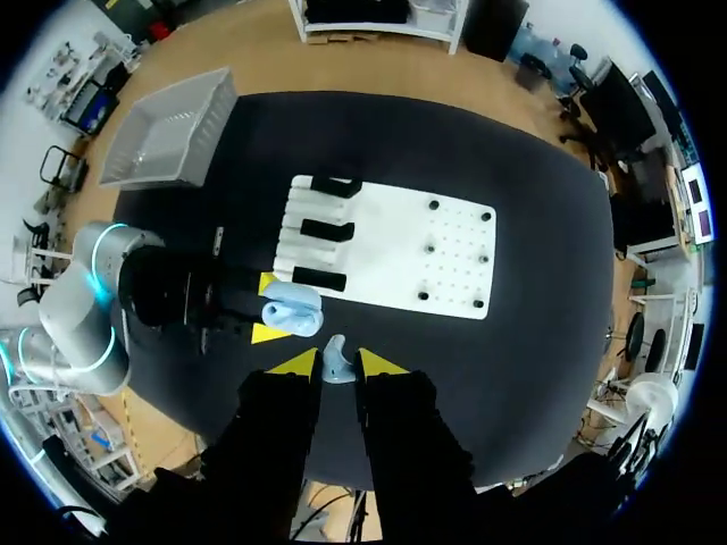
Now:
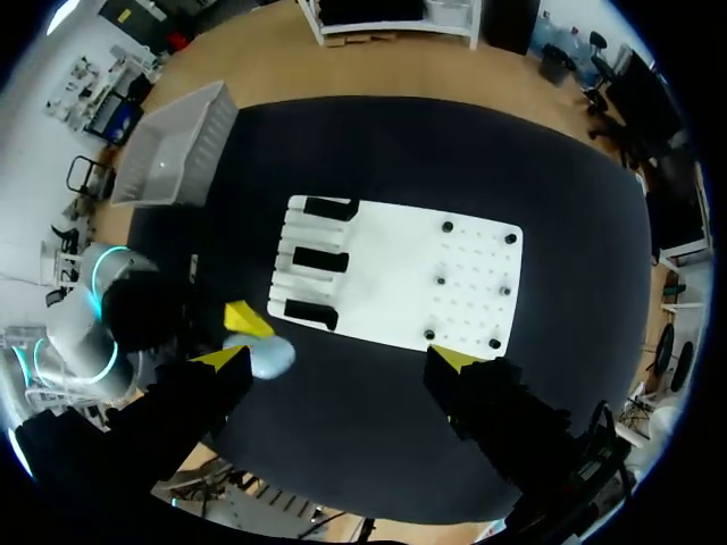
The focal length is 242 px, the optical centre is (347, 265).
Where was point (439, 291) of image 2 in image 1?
[429, 259]
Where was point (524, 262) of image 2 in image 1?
[498, 236]
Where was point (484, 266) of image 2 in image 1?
[465, 238]
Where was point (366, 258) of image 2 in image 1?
[365, 231]
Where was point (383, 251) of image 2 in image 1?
[380, 224]
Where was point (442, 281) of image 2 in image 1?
[431, 250]
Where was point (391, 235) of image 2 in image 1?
[386, 211]
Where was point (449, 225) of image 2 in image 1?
[435, 204]
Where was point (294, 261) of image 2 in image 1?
[302, 232]
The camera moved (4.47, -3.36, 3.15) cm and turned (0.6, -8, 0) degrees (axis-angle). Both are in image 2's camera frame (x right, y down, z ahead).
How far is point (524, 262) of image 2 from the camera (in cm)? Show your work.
In image 1: (498, 236)
Lens distortion: too large to triangulate
Depth ≈ 23.0 cm
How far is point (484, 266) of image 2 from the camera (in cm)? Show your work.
In image 1: (465, 238)
Lens distortion: too large to triangulate
Depth ≈ 23.9 cm
